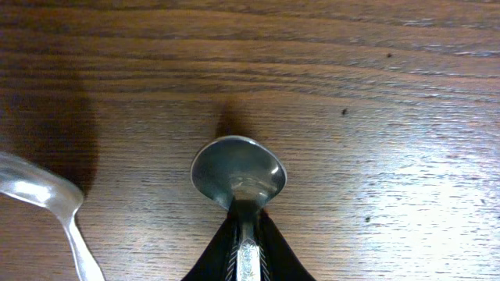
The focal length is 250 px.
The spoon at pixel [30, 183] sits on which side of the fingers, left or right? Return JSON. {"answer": "left"}
